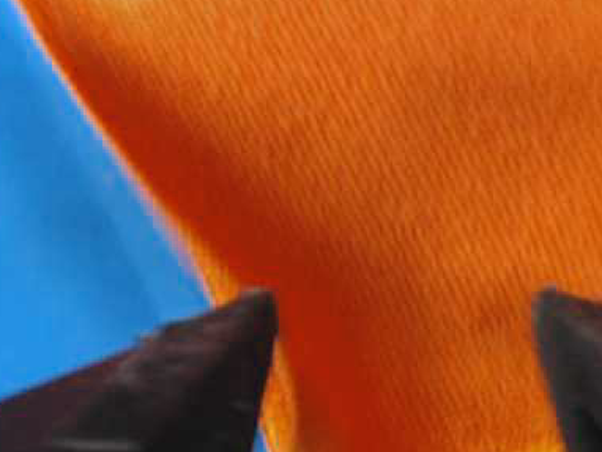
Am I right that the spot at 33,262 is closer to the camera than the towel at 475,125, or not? No
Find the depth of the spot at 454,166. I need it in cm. The spot at 454,166 sits about 19.4 centimeters away.
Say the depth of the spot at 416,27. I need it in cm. The depth is 19.3 centimeters.
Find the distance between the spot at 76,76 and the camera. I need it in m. 0.209 meters from the camera.
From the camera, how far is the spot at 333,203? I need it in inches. 7.8 inches.
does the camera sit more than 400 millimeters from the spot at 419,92 No
